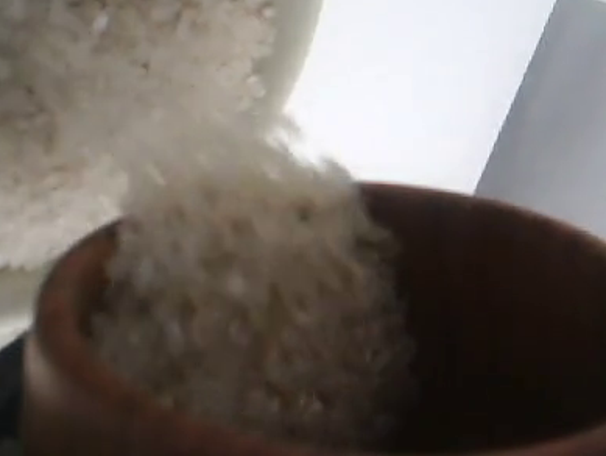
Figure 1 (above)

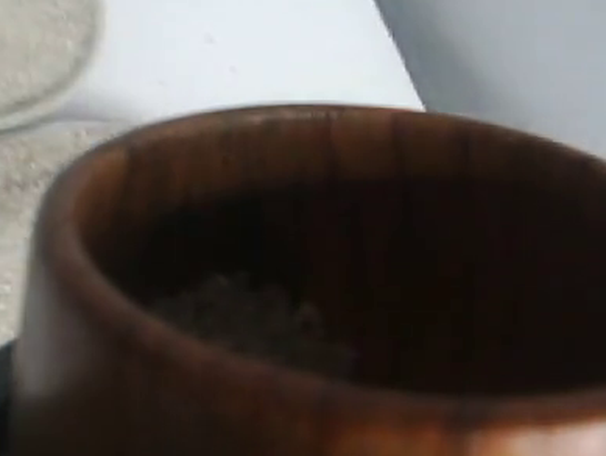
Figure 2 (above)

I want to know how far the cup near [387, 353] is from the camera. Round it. 5 in
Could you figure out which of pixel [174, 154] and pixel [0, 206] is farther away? pixel [0, 206]
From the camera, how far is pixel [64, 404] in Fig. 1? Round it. 3 in
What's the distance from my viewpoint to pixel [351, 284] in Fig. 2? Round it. 5 in
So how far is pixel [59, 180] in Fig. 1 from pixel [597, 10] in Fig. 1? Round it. 14 in
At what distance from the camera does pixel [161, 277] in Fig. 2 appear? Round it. 4 in
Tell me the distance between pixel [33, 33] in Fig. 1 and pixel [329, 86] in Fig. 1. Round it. 6 in
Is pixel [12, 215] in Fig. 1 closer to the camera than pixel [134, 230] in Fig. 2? no
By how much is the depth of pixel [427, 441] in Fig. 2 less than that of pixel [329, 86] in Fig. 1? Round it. 8 in
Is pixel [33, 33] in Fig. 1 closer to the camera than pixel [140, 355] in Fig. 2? no
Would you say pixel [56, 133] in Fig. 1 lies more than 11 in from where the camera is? no
